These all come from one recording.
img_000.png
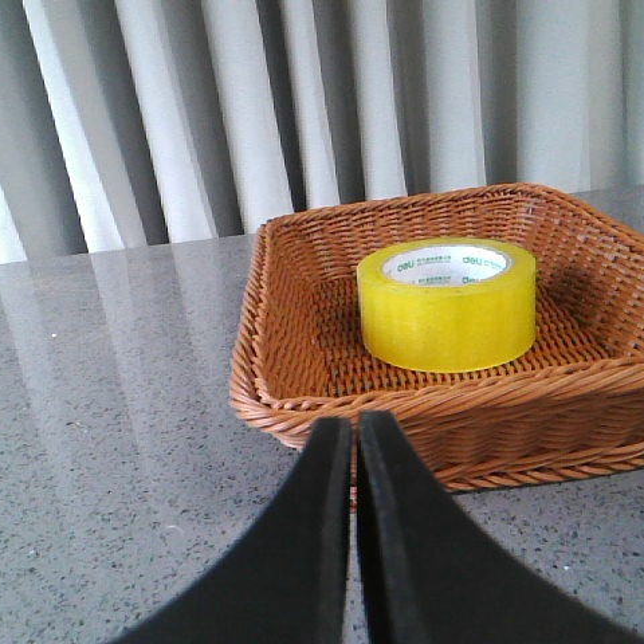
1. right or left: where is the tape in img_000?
right
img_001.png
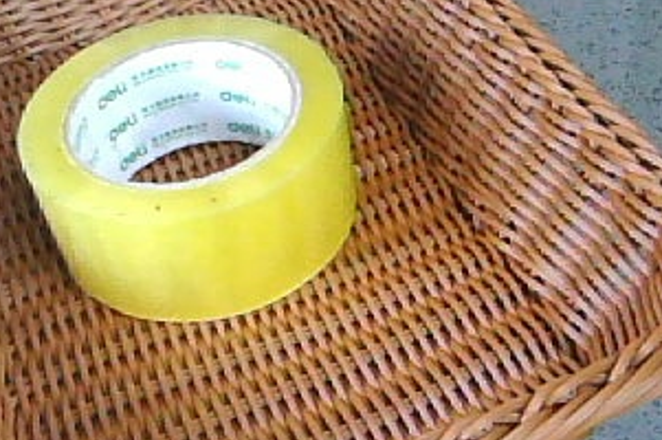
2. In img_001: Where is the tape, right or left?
left
